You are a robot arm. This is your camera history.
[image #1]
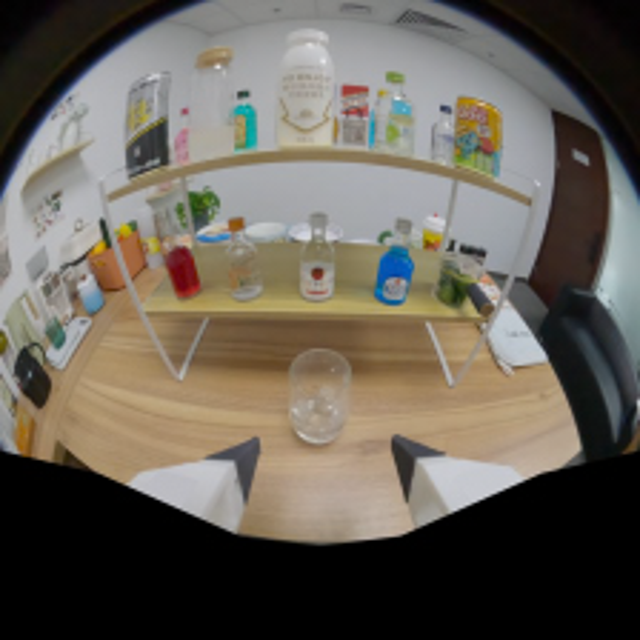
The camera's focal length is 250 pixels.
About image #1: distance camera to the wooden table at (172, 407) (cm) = 34.0
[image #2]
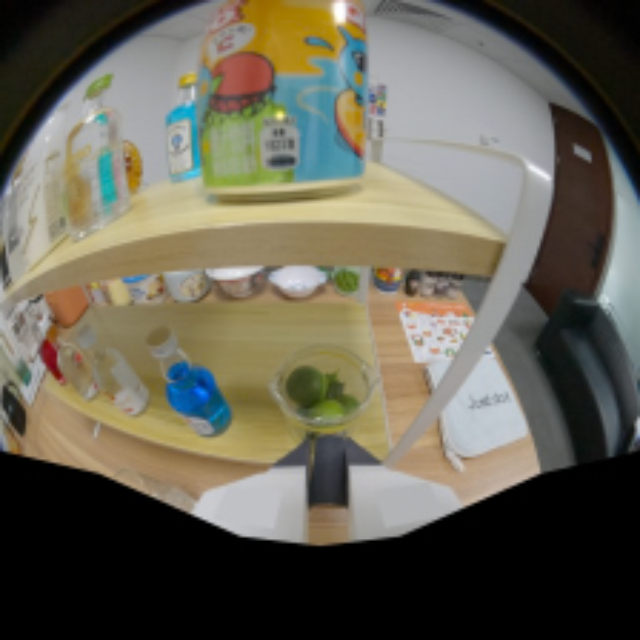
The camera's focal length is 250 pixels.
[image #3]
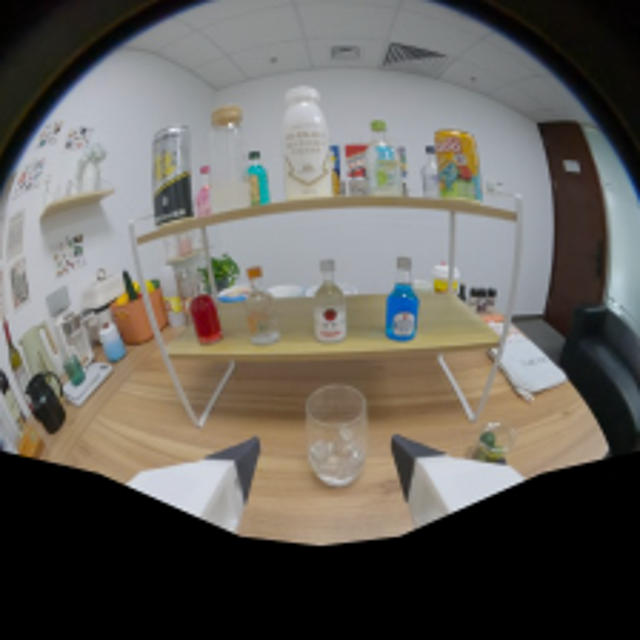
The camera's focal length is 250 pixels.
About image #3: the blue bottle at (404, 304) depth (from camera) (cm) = 27.7
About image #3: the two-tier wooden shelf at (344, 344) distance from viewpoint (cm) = 30.3
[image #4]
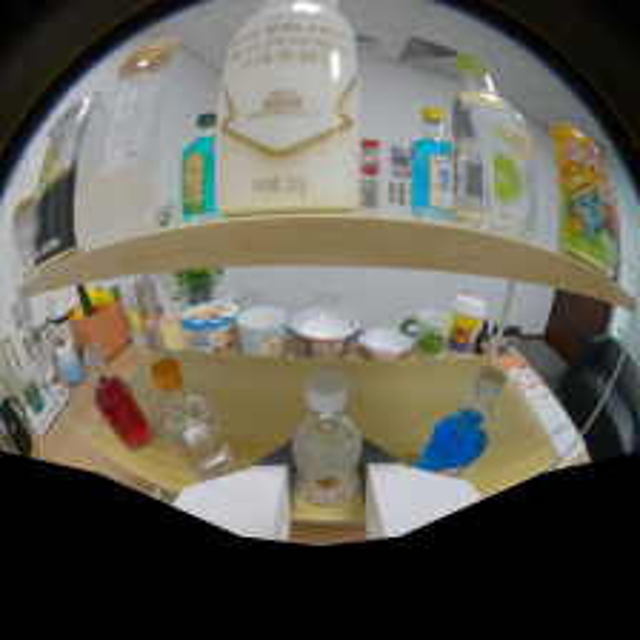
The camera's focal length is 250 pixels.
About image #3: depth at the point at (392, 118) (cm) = 146.9
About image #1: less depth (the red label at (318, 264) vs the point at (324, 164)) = red label at (318, 264)
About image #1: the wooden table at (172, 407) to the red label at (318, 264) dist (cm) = 32.3
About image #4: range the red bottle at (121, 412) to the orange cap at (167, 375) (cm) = 9.0
